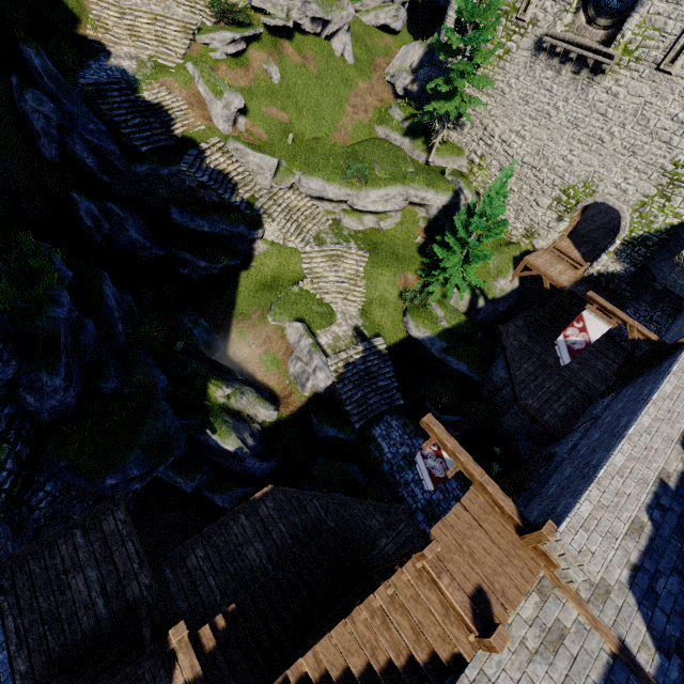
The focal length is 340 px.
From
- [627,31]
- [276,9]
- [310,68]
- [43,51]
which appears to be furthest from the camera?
[310,68]

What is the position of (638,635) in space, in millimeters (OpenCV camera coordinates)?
(5999, 5934, 6918)

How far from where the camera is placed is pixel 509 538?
749 cm

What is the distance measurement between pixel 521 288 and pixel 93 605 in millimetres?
27979

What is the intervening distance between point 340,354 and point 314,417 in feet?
12.1

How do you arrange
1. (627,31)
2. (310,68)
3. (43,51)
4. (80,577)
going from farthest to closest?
(310,68) > (627,31) > (43,51) > (80,577)

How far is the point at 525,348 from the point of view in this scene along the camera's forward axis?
66.3ft

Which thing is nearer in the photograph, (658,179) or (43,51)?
(43,51)

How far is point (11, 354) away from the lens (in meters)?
9.62

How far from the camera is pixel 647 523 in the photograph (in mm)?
8453

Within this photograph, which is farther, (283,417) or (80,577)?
(283,417)

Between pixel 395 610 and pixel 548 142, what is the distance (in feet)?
85.1

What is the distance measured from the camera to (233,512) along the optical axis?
40.3 ft

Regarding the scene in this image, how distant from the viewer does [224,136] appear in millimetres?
20453

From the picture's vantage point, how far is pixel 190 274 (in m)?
20.0

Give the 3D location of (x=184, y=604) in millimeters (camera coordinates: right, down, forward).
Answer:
(-4858, 8085, 10539)

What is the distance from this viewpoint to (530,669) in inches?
247

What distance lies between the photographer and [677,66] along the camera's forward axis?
53.1 feet

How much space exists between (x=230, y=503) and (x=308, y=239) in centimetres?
1555

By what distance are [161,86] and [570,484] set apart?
85.4 ft

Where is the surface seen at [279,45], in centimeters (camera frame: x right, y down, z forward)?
(-411, -1950, 2248)

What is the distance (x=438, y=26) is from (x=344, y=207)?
77.7 ft
